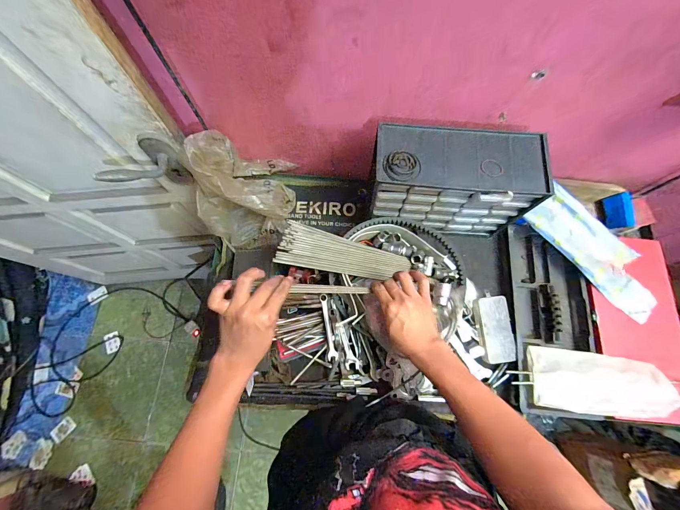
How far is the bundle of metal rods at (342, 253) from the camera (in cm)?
57.0
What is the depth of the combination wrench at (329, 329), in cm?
57.4
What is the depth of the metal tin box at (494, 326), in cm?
60.1
